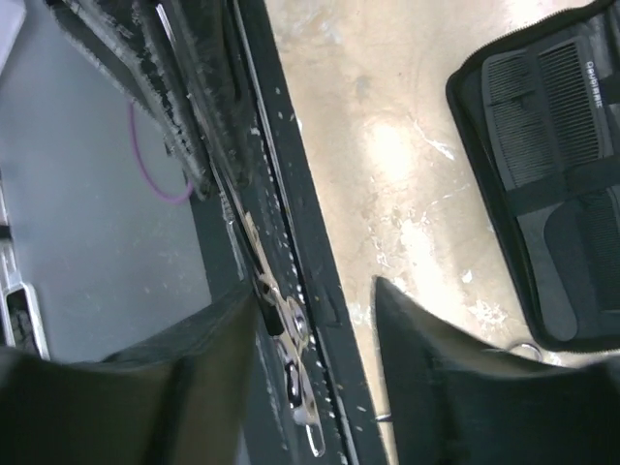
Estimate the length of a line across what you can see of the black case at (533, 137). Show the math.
Actual span ~ 21.4 cm
Opposite edges: (533, 25), (533, 335)
Apparent span = 335 - 25 = 310 px
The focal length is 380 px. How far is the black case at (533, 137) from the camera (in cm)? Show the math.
Distance from the camera = focal length * actual span / apparent span = 380 * 21.4 / 310 = 26.2 cm
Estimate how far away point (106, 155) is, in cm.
49.1
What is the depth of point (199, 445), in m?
0.074
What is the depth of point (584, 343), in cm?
25.2
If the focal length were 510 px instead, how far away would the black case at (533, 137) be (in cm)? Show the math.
Distance from the camera = focal length * actual span / apparent span = 510 * 21.4 / 310 = 35.2 cm
